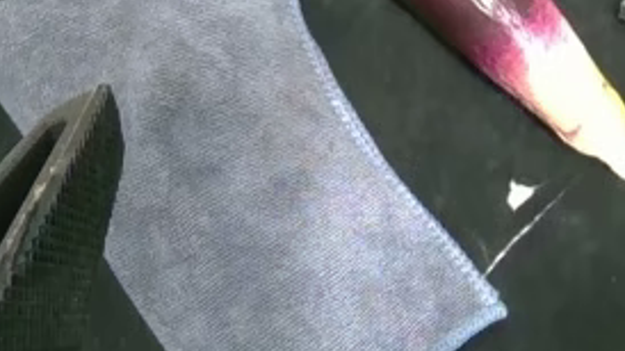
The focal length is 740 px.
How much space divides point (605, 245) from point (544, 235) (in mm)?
29

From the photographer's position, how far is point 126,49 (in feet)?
0.745

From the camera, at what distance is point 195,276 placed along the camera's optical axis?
0.733ft

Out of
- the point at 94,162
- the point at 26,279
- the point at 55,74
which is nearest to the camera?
the point at 26,279

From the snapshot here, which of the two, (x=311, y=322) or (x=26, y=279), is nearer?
(x=26, y=279)

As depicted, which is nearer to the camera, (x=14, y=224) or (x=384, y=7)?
(x=14, y=224)

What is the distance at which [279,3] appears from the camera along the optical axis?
264 millimetres

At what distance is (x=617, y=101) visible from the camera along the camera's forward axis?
292 millimetres

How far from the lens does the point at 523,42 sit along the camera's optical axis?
277 mm

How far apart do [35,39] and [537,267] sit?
0.197 metres

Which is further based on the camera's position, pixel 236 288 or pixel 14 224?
pixel 236 288

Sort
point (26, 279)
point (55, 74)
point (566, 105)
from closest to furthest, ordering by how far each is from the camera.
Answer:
point (26, 279), point (55, 74), point (566, 105)

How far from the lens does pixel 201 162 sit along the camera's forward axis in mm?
230

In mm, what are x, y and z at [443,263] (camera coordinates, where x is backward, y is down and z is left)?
(-257, 30, -46)

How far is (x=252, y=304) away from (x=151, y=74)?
0.252ft

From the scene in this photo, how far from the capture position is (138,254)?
221 mm

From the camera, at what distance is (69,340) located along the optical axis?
0.327ft

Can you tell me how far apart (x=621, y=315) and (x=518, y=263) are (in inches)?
1.89

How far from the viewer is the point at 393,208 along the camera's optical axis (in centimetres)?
25.9

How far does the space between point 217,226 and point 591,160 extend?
0.166m

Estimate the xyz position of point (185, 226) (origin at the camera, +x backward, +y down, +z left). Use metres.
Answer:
(-0.225, 0.015, 0.038)

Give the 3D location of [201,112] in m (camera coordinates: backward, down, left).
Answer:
(-0.233, -0.020, 0.035)

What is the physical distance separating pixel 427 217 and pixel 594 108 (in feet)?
0.275
